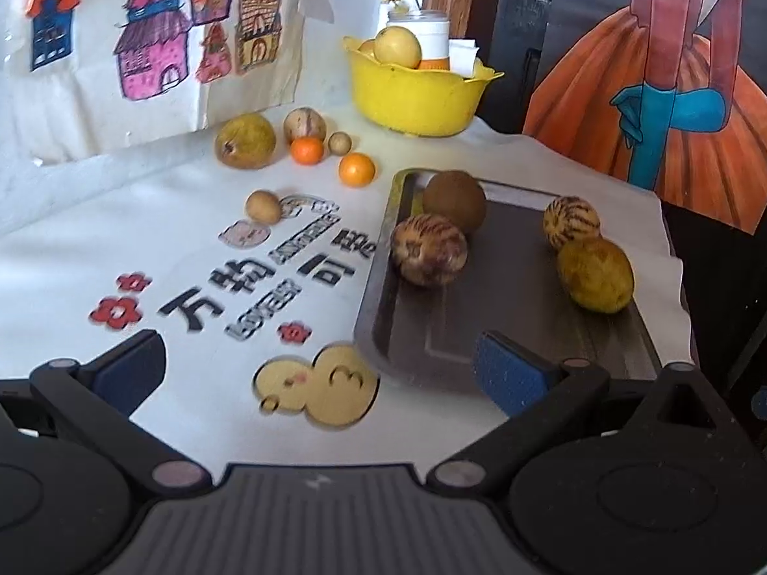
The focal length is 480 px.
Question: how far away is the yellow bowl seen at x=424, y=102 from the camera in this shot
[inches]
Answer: 22.5 inches

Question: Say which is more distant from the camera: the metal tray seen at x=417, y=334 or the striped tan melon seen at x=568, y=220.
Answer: the striped tan melon

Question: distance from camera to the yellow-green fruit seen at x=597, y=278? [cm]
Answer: 29.6 centimeters

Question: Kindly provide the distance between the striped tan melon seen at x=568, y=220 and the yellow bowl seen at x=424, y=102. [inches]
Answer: 10.2 inches

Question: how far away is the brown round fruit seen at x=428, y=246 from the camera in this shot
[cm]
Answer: 31.6 centimeters

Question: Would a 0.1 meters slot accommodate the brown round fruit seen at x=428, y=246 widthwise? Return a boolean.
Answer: true

